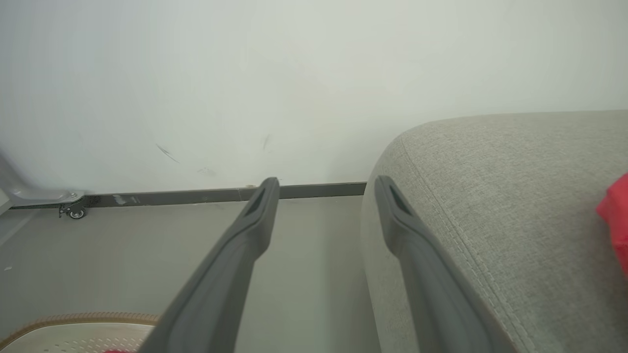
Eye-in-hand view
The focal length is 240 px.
Any idea how far the spot at (313, 313) is from the spot at (446, 141)? Measure in mm.
They're about 412 mm apart.
What is the distance between the camera and the spot at (327, 301)? Measure in mm.
Around 524 mm.
Hey, which is nearer the camera, the spot at (331, 107) or the spot at (446, 141)?
The spot at (446, 141) is the nearer one.
Let me know whether the spot at (372, 101) is farther from the camera than 1000 mm.
no
From the camera, how far is the spot at (313, 313)? Measure in mm.
I'd estimate 503 mm.
